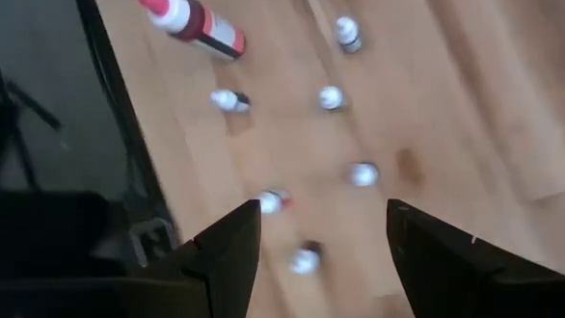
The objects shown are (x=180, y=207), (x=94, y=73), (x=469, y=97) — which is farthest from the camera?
(x=94, y=73)

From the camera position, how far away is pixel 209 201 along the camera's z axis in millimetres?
335

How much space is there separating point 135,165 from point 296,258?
0.217 m

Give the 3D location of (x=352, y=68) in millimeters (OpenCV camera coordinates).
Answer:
(62, -80, 275)

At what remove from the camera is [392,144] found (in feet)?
0.870

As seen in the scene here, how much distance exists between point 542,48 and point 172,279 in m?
0.290

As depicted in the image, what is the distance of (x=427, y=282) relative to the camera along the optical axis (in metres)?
0.076

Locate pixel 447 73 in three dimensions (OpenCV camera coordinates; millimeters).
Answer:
(135, -69, 247)

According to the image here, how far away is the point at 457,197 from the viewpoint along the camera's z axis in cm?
24.9

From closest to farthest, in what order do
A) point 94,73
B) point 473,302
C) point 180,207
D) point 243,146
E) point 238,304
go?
1. point 473,302
2. point 238,304
3. point 243,146
4. point 180,207
5. point 94,73

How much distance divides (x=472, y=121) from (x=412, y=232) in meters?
0.203

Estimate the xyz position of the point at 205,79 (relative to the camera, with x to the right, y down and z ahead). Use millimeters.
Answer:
(-79, -83, 328)

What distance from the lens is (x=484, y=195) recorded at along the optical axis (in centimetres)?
24.1

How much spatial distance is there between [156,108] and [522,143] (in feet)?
1.142

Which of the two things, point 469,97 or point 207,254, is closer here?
point 207,254

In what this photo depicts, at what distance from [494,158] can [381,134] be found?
8.9 centimetres

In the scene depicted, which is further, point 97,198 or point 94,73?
point 94,73

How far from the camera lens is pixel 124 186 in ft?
1.160

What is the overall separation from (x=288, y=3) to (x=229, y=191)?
0.192m

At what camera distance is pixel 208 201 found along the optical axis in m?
0.335

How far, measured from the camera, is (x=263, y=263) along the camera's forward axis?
0.315 metres

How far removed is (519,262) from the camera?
2.37 inches

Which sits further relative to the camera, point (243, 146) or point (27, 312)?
point (243, 146)
